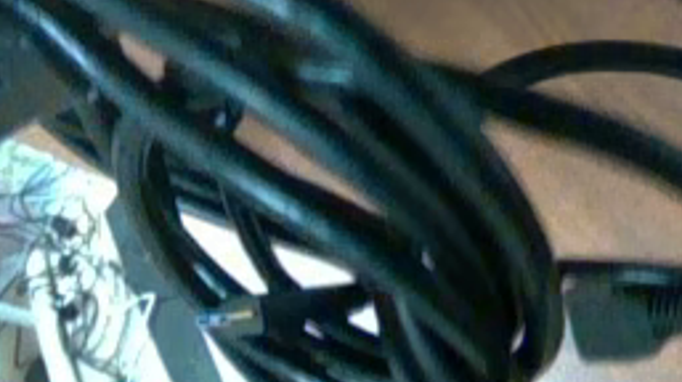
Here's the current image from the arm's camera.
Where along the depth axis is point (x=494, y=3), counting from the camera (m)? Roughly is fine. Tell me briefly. Relative to the camera, point (x=494, y=3) sits at a depth of 0.7 m.
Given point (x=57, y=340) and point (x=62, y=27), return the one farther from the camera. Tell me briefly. For point (x=57, y=340) versus point (x=62, y=27), the deeper object is point (x=57, y=340).
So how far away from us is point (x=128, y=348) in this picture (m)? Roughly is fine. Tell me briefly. Point (x=128, y=348) sits 2.3 m from the camera.
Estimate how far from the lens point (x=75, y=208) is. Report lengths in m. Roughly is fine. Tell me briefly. In this image, the depth of point (x=75, y=208) is roughly 2.7 m.
